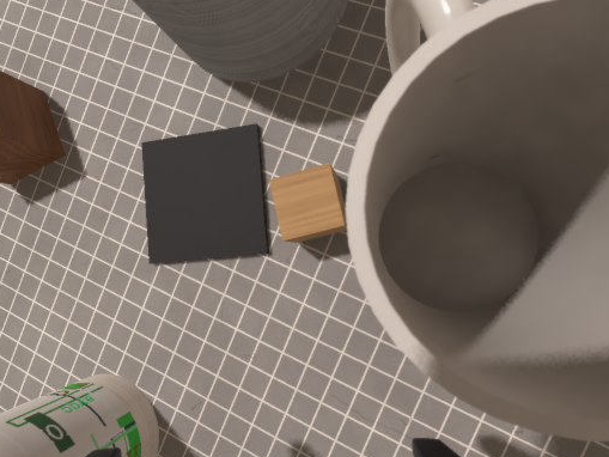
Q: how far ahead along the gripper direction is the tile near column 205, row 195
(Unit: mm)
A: 94
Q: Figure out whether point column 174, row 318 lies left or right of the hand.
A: left
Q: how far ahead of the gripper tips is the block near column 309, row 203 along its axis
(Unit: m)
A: 0.060
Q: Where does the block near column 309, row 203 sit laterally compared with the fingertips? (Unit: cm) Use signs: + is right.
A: +1.4
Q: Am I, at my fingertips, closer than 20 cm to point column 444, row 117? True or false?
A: True
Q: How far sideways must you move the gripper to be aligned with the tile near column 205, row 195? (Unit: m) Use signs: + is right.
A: -0.034
